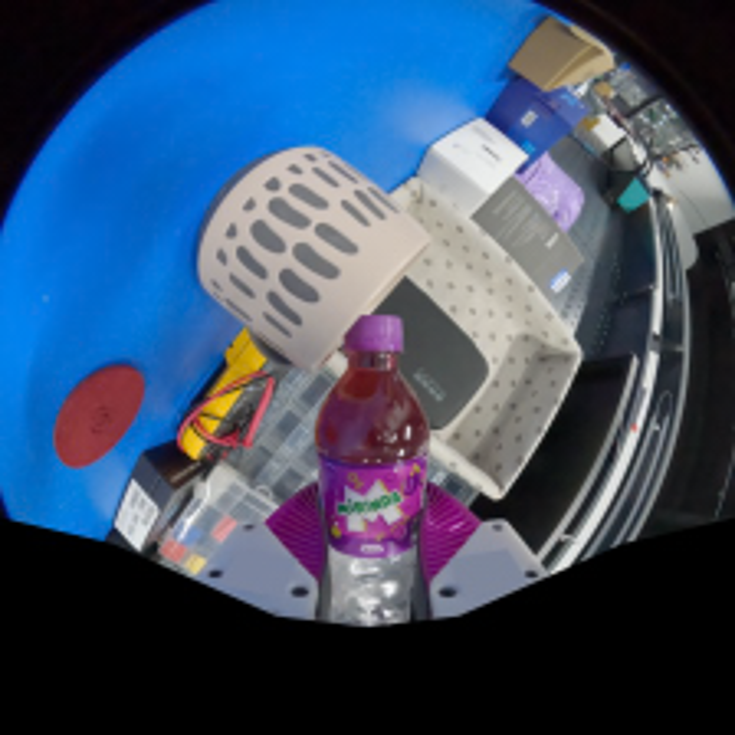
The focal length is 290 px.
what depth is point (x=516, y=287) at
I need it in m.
0.340
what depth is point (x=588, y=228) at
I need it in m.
0.722
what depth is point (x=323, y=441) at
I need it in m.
0.109
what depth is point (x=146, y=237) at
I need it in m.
0.079
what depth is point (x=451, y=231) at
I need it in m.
0.342
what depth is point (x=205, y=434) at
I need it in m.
0.242
